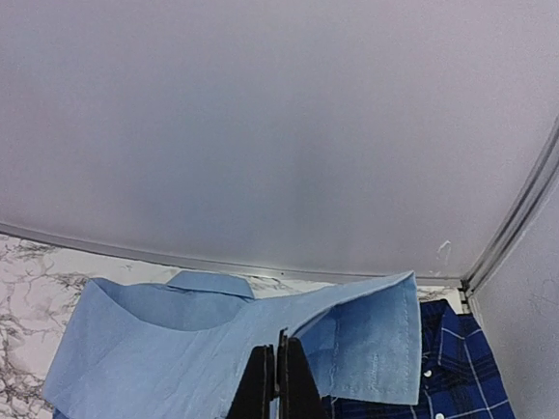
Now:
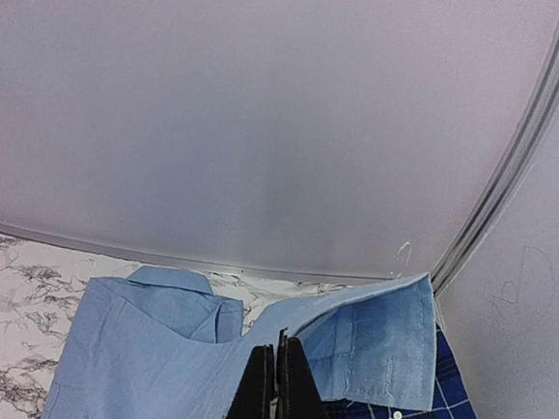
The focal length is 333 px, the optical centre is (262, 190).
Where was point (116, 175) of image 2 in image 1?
[153, 181]
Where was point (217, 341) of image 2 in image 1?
hidden
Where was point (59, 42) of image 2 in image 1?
[88, 50]
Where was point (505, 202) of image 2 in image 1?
[544, 198]
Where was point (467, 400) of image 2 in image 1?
[507, 400]
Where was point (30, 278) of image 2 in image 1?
[67, 286]
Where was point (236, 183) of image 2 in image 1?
[276, 187]
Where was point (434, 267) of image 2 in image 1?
[473, 265]
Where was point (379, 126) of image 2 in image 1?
[420, 126]
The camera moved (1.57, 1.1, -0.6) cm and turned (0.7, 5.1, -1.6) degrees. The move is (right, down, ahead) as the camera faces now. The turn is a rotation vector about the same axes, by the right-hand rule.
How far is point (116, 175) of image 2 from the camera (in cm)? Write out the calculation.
Match in image 1: (153, 181)
Lens distortion: too large to triangulate
Estimated depth ≈ 48.8 cm
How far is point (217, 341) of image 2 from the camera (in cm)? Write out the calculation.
Match in image 1: hidden, so can't triangulate
Estimated depth ≈ 46.3 cm
